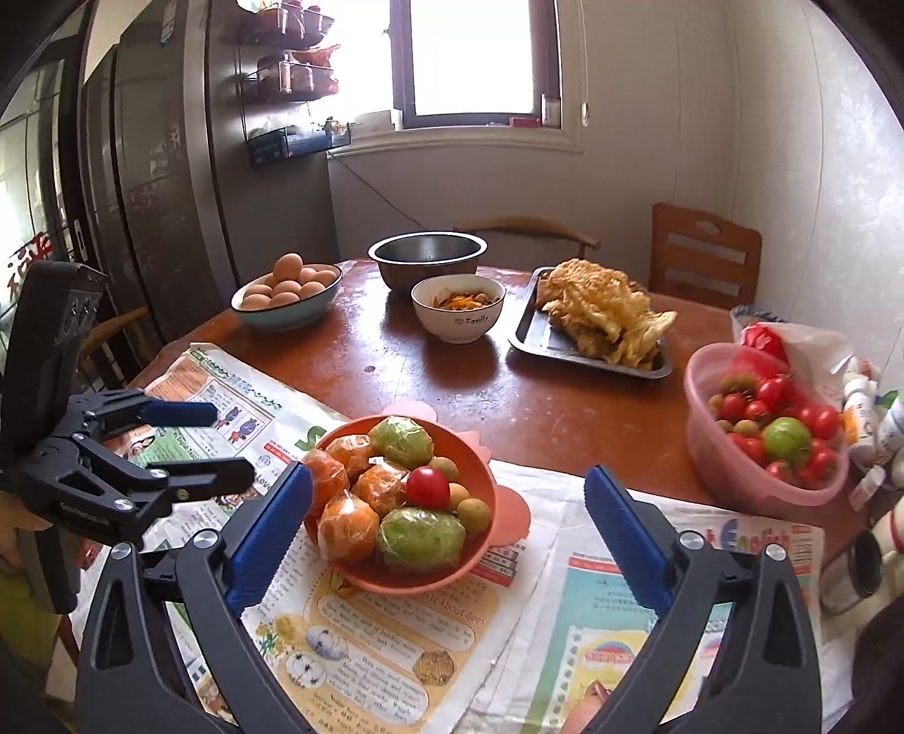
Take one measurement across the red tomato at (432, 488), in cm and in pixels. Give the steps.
True size ≈ 2.8 cm
Opposite edges: (406, 488), (449, 488)
Size in pixels = 449 - 406 = 43 px
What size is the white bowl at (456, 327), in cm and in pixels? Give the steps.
True size ≈ 10.0 cm
Opposite edges: (414, 308), (502, 308)
Size in pixels = 502 - 414 = 88 px
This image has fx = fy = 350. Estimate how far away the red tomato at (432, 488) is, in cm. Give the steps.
Depth = focal length * true size / size in pixels = 350 * 2.8 / 43 = 22.8 cm
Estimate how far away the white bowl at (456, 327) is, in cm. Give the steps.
Depth = focal length * true size / size in pixels = 350 * 10.0 / 88 = 39.8 cm
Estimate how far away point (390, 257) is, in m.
0.578
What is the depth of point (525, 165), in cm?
99.8
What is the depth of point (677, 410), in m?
0.314
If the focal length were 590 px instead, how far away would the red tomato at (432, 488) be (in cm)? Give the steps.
Depth = focal length * true size / size in pixels = 590 * 2.8 / 43 = 38.4 cm
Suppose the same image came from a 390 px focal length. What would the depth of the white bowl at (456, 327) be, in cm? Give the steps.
Depth = focal length * true size / size in pixels = 390 * 10.0 / 88 = 44.3 cm
